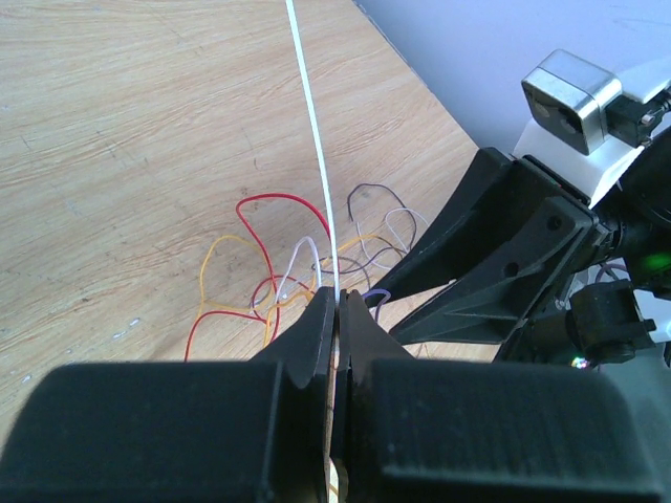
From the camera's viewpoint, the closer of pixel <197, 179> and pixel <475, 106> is pixel <197, 179>.
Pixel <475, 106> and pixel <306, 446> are 0.821 m apart.
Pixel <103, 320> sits 0.331 m from the camera.
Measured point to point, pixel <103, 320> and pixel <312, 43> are 0.500 m apart.
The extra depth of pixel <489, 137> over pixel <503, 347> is 0.240 m.
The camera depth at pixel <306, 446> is 0.056 m.
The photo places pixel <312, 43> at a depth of 0.623 m.
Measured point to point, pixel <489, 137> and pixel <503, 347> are 0.428 m apart.
